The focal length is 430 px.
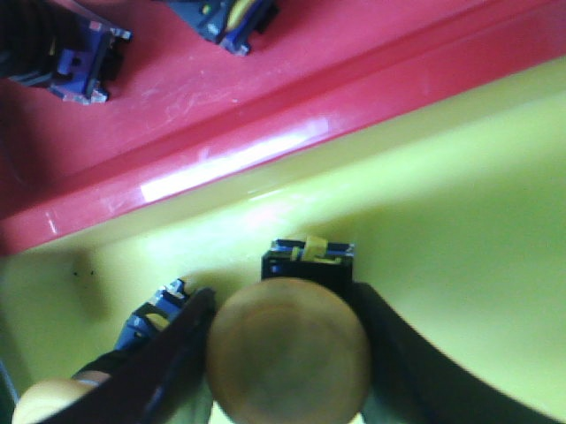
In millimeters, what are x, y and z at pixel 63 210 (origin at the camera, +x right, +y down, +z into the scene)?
(-80, 3, 162)

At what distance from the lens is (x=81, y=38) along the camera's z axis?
14.7 centimetres

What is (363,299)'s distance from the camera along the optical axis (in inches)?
4.04

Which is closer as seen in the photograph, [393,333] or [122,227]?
[393,333]

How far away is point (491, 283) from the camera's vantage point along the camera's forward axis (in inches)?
6.10

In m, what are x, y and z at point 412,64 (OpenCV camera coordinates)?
(0.036, -0.037, 0.118)

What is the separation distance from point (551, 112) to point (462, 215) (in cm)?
4.2

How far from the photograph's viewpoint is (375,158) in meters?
0.157

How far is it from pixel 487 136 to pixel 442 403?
0.350 ft

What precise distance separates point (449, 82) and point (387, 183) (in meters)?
0.049

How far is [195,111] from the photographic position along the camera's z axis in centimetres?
17.1

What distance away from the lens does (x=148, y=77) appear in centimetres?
17.4

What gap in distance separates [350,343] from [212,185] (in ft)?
0.259

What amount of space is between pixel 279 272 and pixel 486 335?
0.095 m

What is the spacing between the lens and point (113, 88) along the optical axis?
0.584 ft

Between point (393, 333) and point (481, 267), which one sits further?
point (481, 267)

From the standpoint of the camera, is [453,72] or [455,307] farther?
[455,307]

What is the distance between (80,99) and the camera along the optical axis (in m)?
0.161

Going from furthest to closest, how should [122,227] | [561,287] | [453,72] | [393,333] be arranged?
[122,227]
[561,287]
[453,72]
[393,333]

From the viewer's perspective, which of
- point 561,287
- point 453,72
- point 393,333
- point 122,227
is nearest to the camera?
point 393,333

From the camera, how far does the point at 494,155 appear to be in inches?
5.77

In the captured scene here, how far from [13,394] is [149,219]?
0.265 feet

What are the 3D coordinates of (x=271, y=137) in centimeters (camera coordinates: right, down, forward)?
(-0.3, -2.0, 13.4)
